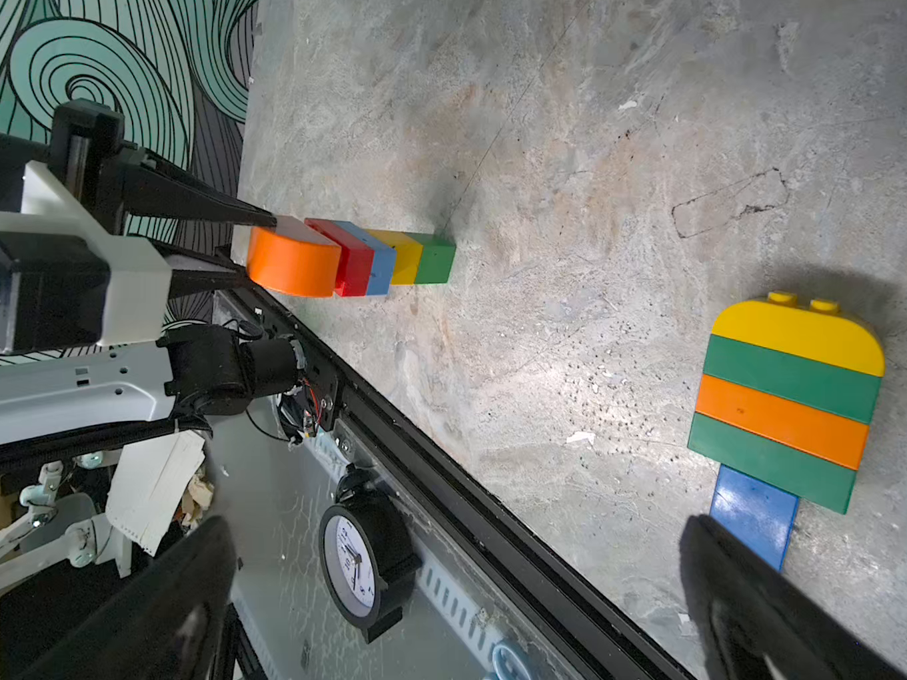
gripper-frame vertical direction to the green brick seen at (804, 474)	down
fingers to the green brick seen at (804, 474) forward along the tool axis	8.3 cm
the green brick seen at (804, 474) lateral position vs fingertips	right by 15.6 cm
